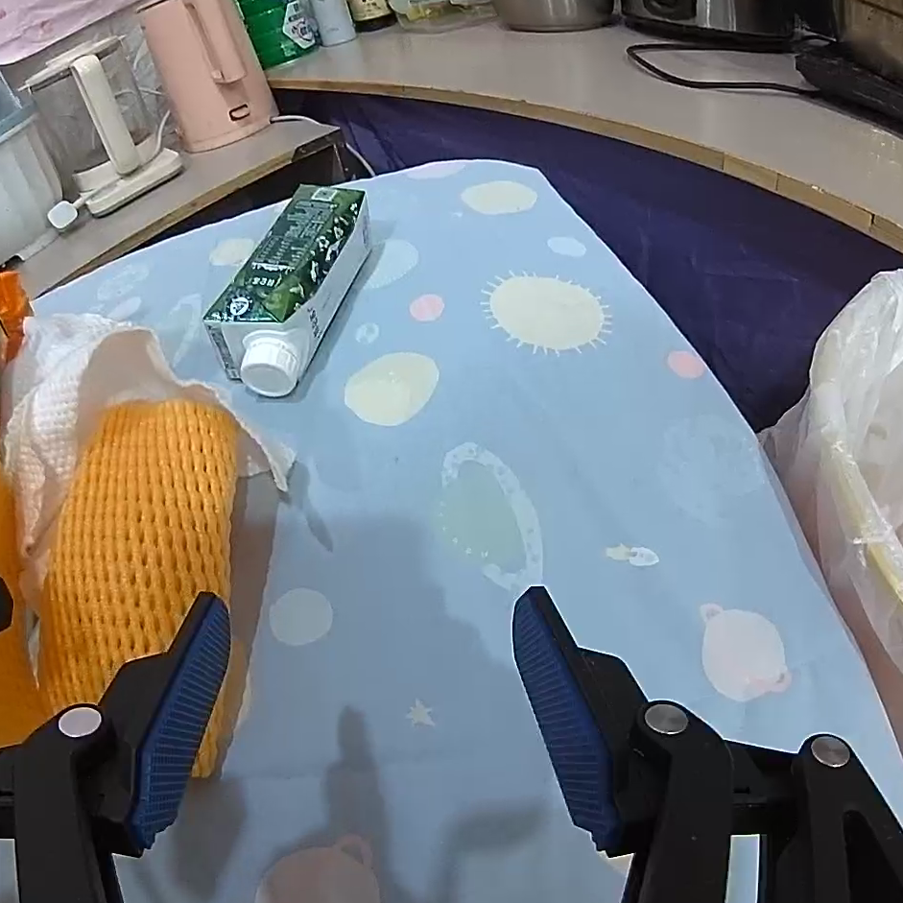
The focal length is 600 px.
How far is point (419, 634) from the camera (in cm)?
20.4
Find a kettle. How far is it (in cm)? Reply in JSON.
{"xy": [92, 112], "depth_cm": 58.5}
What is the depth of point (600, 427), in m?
0.245
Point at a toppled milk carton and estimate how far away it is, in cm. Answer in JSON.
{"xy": [279, 303], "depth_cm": 27.6}
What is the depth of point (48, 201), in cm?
63.2
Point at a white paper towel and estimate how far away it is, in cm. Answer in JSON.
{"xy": [77, 368], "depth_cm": 19.0}
